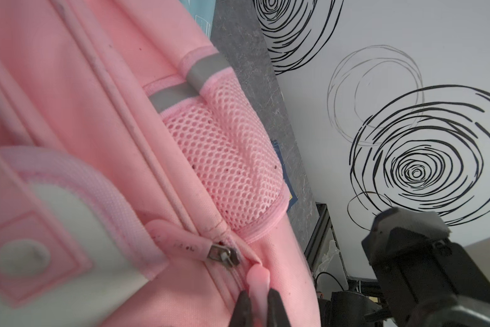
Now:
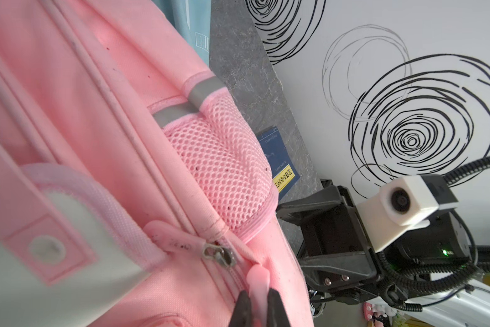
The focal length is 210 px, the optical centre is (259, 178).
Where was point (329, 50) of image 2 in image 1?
[338, 66]
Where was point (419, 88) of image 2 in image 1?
[430, 118]
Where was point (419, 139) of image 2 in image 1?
[424, 172]
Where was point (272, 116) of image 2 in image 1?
[272, 128]
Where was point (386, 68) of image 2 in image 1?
[397, 93]
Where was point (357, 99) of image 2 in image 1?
[362, 121]
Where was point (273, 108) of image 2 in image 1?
[273, 119]
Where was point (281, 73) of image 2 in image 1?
[284, 84]
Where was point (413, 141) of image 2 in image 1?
[418, 172]
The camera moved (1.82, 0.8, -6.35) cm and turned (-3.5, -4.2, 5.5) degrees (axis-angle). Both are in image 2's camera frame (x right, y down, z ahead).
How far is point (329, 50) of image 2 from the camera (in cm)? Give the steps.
Same point in image 1: (338, 66)
Lens distortion: small, but non-square pixels can throw off triangulation
Depth ≈ 51.2 cm
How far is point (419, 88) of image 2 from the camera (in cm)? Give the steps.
Same point in image 1: (430, 118)
Lens distortion: small, but non-square pixels can throw off triangulation
Depth ≈ 46.5 cm
